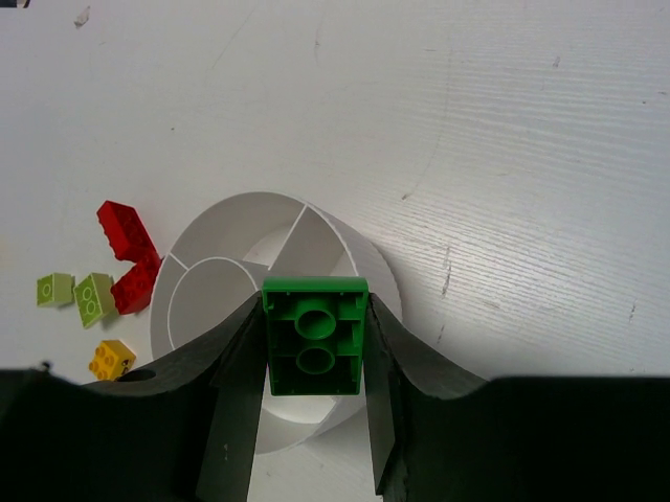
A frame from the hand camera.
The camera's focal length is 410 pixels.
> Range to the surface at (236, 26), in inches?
15.9 in.
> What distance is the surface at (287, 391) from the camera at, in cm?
14.8 cm.
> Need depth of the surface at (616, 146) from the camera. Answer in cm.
24.6 cm.
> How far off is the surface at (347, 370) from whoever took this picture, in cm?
14.8 cm.
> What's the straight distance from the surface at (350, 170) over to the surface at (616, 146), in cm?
17.6 cm.
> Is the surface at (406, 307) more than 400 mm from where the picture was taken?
No.
